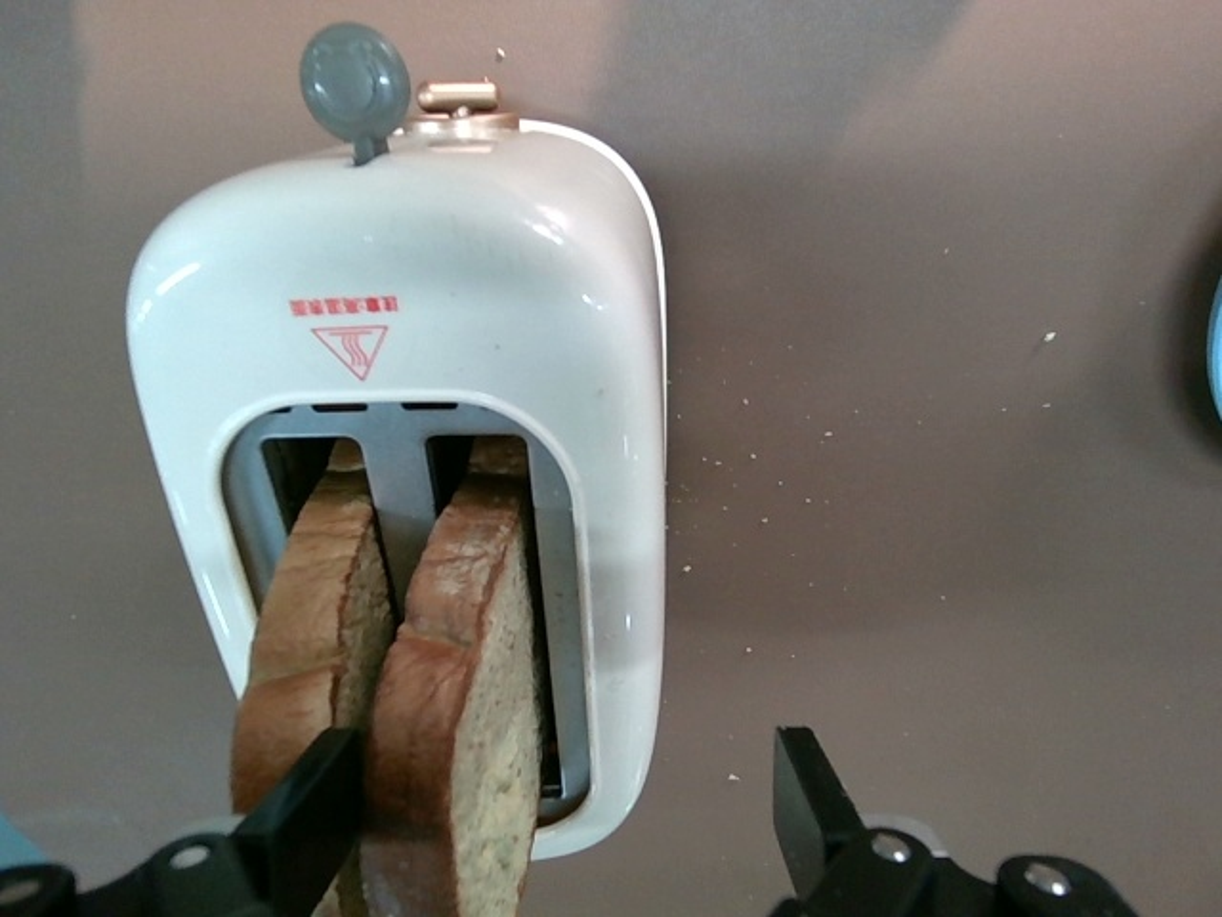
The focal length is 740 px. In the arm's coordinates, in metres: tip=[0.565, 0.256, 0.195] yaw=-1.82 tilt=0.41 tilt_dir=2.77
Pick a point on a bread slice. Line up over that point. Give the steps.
Bread slice: pixel (451, 759)
Going straight down, the gripper lands at: (585, 629)
Gap right in the image ≈ -0.020 m
Gap up in the image ≈ 0.015 m (measured in the arm's xy plane; from this camera angle, the point appears below the landing spot)
Image right, in the arm's axes = (cos(yaw), sin(yaw)) = (cos(-1.82), sin(-1.82)) = (-0.247, -0.969)
Image up, in the arm's axes = (-sin(yaw), cos(yaw)) = (0.969, -0.247)
Move = gap right × image right + gap up × image up = -0.020 × (-0.247, -0.969) + 0.015 × (0.969, -0.247) = (0.019, 0.016) m
Goal = tip + move = (0.565, 0.256) + (0.019, 0.016) = (0.584, 0.272) m
Distance to move = √(0.019² + 0.016²) = 0.025 m
Lined up before the move (within 0.02 m)? 0.025 ≥ 0.02, so no
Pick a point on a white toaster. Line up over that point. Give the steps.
White toaster: pixel (434, 295)
Going straight down, the gripper lands at: (585, 629)
Gap right in the image ≈ -0.029 m
Gap up in the image ≈ 0.091 m
Image right, in the arm's axes = (cos(yaw), sin(yaw)) = (cos(-1.82), sin(-1.82)) = (-0.247, -0.969)
Image up, in the arm's axes = (-sin(yaw), cos(yaw)) = (0.969, -0.247)
Move = gap right × image right + gap up × image up = -0.029 × (-0.247, -0.969) + 0.091 × (0.969, -0.247) = (0.095, 0.006) m
Goal = tip + move = (0.565, 0.256) + (0.095, 0.006) = (0.660, 0.262) m
Distance to move = √(0.095² + 0.006²) = 0.095 m
Lined up before the move (within 0.02 m)? 0.095 ≥ 0.02, so no
